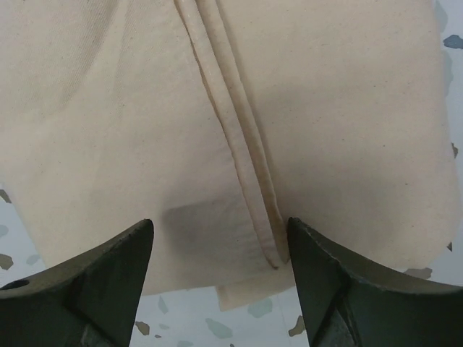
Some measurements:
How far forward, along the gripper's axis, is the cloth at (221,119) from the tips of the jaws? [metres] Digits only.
0.03
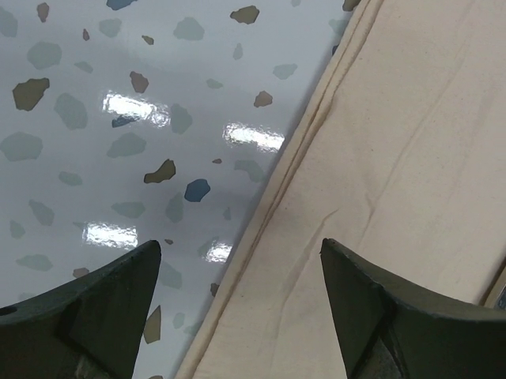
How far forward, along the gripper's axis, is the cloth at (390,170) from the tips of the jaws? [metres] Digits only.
0.06
